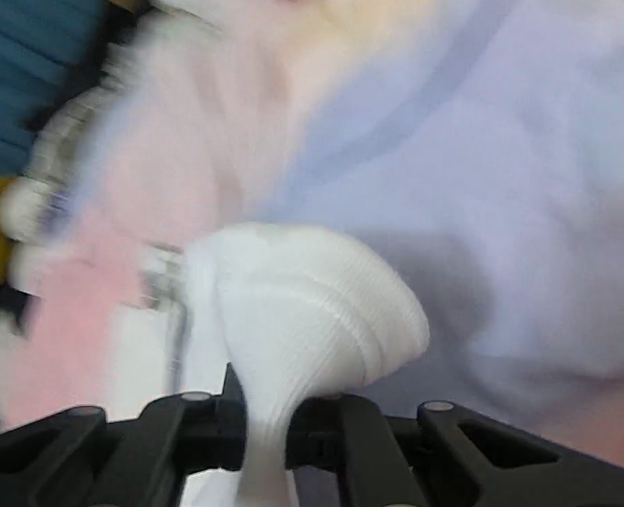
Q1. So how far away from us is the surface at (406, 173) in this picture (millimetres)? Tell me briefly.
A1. The surface at (406, 173) appears at a camera distance of 240 mm.

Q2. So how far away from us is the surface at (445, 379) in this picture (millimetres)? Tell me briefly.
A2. The surface at (445, 379) appears at a camera distance of 189 mm.

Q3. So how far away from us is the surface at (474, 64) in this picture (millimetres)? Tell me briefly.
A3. The surface at (474, 64) appears at a camera distance of 225 mm.

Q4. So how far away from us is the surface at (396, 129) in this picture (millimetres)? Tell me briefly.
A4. The surface at (396, 129) appears at a camera distance of 254 mm.

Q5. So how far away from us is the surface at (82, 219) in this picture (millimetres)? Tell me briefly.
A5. The surface at (82, 219) appears at a camera distance of 489 mm.

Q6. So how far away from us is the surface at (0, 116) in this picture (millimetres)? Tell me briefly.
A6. The surface at (0, 116) appears at a camera distance of 1290 mm.

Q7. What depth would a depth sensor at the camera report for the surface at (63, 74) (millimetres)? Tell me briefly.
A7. The depth of the surface at (63, 74) is 1380 mm.

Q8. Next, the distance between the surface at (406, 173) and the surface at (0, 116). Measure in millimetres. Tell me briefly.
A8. Measured point to point, the surface at (406, 173) and the surface at (0, 116) are 1489 mm apart.

